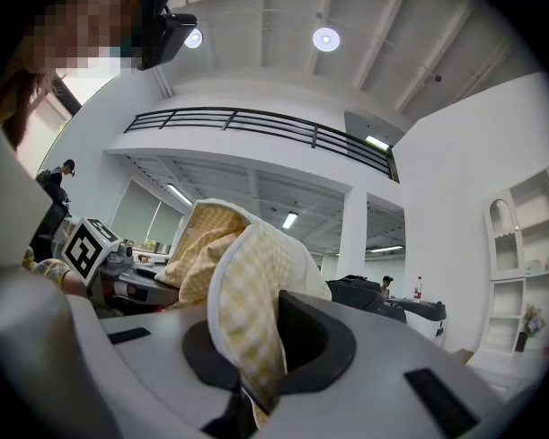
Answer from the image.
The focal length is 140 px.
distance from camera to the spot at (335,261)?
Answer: ~237.9 inches
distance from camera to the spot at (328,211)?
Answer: ~119.5 inches
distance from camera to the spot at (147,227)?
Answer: ~170.0 inches
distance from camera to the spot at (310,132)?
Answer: ~86.8 inches
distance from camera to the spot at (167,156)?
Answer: ~89.8 inches
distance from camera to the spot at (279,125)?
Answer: ~86.8 inches
